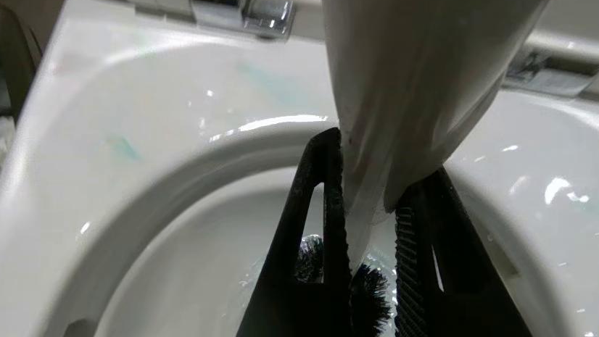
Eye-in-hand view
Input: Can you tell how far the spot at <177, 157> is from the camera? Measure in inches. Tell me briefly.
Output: Along the camera's viewing axis, the spot at <177, 157> is 11 inches out.
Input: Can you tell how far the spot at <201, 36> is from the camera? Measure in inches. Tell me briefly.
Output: Along the camera's viewing axis, the spot at <201, 36> is 11 inches out.
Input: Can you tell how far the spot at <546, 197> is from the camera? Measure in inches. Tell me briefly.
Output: Along the camera's viewing axis, the spot at <546, 197> is 10 inches out.
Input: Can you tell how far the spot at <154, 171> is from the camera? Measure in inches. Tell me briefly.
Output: Along the camera's viewing axis, the spot at <154, 171> is 11 inches out.
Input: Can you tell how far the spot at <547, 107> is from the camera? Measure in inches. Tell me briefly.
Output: Along the camera's viewing axis, the spot at <547, 107> is 11 inches out.
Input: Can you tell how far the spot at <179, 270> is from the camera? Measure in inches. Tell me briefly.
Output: Along the camera's viewing axis, the spot at <179, 270> is 13 inches out.
